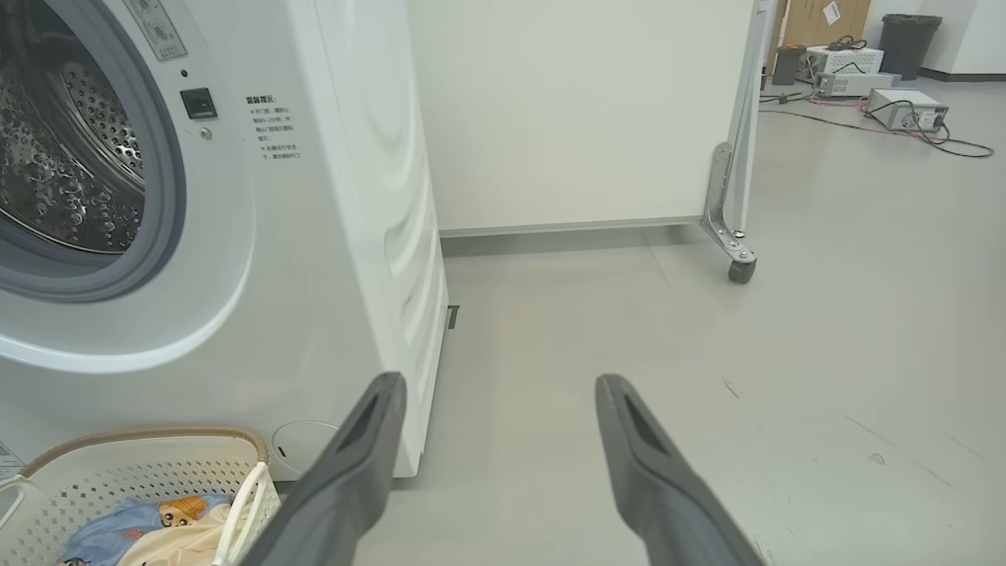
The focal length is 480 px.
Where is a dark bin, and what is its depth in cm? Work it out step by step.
Location: (911, 34)
Endpoints: (879, 41), (928, 49)
Size in pixels = √((928 − 879)² + (49 − 41)²) = 50 px
Real size ≈ 22.9 cm
Depth = focal length × real size ÷ size in pixels = 480 × 22.9 ÷ 50 = 219.8 cm
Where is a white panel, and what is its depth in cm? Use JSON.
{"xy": [571, 108], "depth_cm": 86.1}
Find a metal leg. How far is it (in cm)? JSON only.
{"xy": [718, 193], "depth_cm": 95.0}
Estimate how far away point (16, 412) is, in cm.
50.9
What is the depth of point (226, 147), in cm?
35.9
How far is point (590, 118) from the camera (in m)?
0.869
